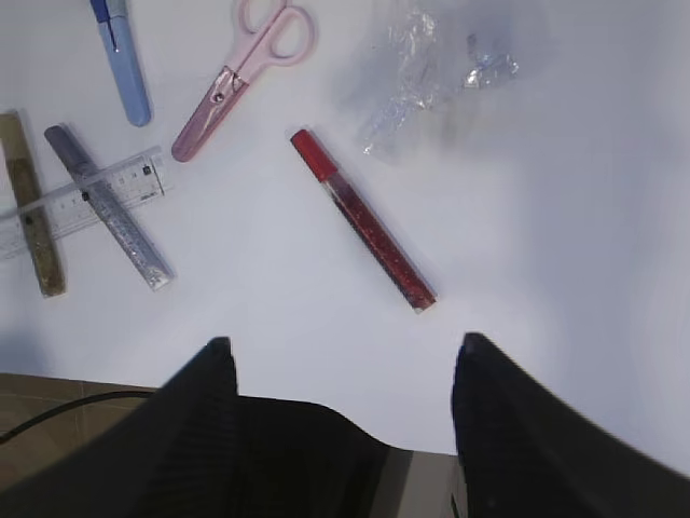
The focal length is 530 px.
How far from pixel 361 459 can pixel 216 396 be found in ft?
2.265

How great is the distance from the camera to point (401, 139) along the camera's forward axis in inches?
12.38

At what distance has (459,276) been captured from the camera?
0.317m

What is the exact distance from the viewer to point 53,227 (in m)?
0.379

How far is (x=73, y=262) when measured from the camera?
1.251 ft

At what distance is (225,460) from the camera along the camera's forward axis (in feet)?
0.355

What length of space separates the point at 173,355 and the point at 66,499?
325mm

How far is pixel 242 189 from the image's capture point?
1.125 ft

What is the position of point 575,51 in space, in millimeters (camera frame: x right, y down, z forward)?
(122, -100, 286)

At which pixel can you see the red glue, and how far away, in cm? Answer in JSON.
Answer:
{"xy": [361, 221], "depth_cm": 31.6}

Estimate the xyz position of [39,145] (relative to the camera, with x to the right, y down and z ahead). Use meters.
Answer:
(-0.217, -0.065, 0.376)

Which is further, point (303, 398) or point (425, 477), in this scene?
point (425, 477)

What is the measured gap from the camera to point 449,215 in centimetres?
31.4

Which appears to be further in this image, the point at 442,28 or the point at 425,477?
the point at 425,477

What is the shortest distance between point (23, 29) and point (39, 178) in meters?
0.102

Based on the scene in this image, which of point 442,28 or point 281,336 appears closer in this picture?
point 442,28

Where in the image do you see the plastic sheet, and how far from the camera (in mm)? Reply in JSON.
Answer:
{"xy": [431, 65], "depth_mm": 300}

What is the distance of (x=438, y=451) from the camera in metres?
0.333

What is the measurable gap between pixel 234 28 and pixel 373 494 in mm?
613
